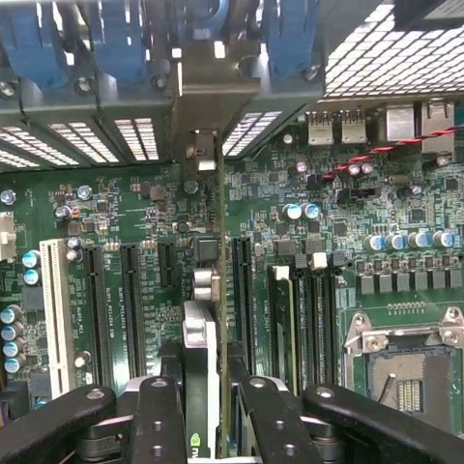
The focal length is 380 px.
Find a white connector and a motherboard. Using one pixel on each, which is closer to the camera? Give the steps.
White connector: at (53, 250), depth ≈ 19.7 cm
Motherboard: at (354, 290), depth ≈ 21.8 cm
Comparison: 19.7 < 21.8
Closer: white connector
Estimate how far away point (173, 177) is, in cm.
21.2
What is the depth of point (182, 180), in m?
0.212
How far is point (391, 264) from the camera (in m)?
0.218
